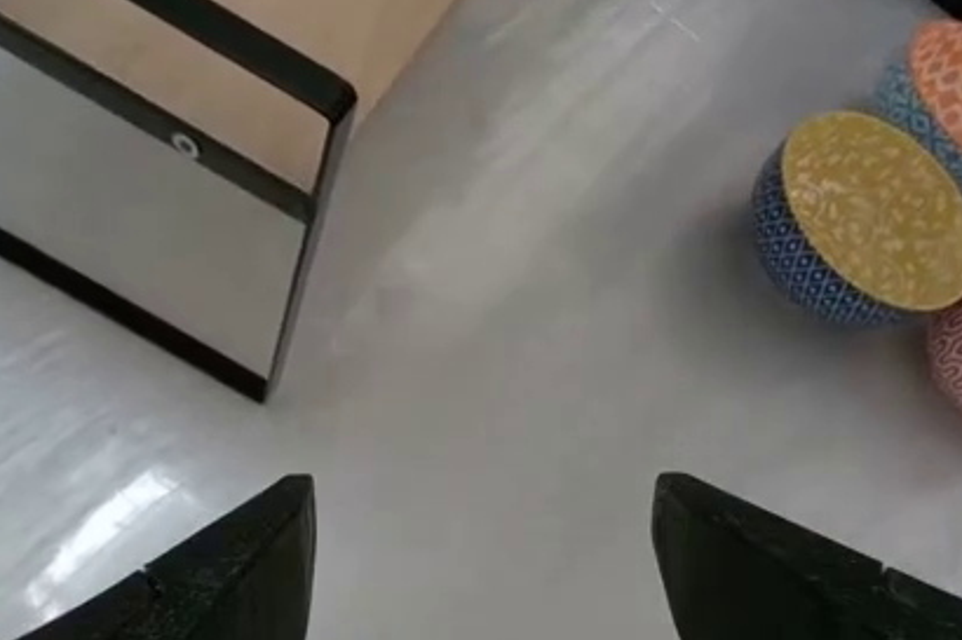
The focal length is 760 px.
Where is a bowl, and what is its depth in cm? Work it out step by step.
Pixel: (866, 237)
Opposite edges: (776, 154), (950, 303)
Size in pixels = √((950 - 776)² + (303 - 154)²) = 229 px
Physical size ≈ 11.7 cm
Distance from the camera = focal length × physical size / size in pixels = 760 × 11.7 / 229 = 38.8 cm
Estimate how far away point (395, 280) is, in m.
0.358
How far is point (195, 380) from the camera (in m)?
0.313
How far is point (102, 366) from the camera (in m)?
0.305
